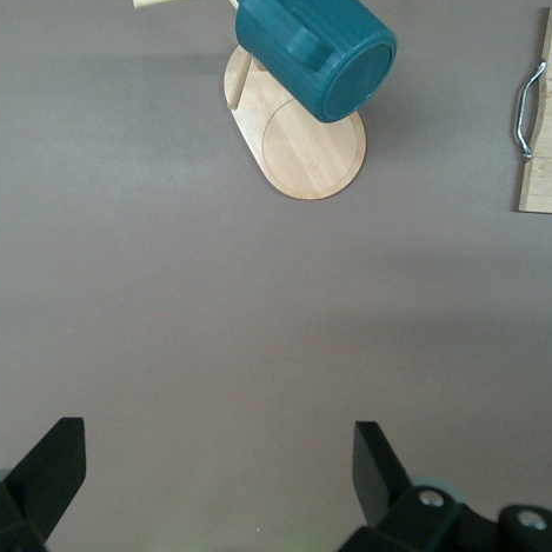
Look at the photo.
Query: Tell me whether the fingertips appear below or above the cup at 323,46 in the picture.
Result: below
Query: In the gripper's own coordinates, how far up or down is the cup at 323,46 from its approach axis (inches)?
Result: 7.8 inches up
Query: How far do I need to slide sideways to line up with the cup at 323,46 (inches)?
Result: 2.3 inches to the right
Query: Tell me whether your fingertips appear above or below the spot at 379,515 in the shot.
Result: above
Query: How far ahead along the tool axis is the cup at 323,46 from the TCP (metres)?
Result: 0.148 metres
